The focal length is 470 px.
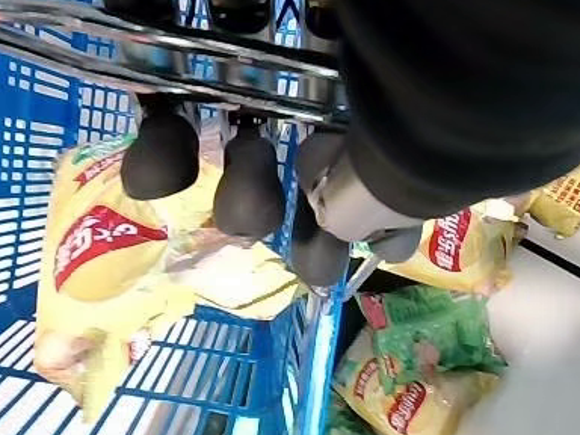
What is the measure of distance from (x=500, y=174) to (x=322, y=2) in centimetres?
5.2

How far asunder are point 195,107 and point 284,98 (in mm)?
29

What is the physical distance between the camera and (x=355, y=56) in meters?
0.071

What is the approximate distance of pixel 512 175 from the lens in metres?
0.073

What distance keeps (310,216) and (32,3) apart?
0.080 m

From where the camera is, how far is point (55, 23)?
0.326 feet

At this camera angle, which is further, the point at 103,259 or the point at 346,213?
the point at 103,259

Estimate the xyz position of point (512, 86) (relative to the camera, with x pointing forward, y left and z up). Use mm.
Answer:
(59, -26, 15)

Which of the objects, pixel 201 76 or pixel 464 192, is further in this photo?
pixel 201 76

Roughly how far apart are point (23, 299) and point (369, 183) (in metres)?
0.394

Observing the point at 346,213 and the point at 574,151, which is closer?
the point at 574,151

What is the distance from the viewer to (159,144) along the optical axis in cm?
11.6

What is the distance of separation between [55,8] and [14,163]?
31.2 cm

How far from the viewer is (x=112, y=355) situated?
23.9cm

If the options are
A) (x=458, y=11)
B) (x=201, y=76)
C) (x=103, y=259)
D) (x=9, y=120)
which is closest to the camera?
(x=458, y=11)

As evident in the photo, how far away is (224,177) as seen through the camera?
131 millimetres

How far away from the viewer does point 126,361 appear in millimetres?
244

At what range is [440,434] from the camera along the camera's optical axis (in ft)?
2.069

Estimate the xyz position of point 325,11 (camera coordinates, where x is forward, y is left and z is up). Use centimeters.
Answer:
(10.2, -0.7, 4.3)

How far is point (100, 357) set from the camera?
23.8 cm

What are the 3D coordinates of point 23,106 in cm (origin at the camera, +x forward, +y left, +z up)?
(36.1, 20.9, 8.7)

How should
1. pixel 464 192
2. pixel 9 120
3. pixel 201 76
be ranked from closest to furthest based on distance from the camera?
1. pixel 464 192
2. pixel 201 76
3. pixel 9 120

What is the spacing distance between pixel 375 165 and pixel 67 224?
0.212m
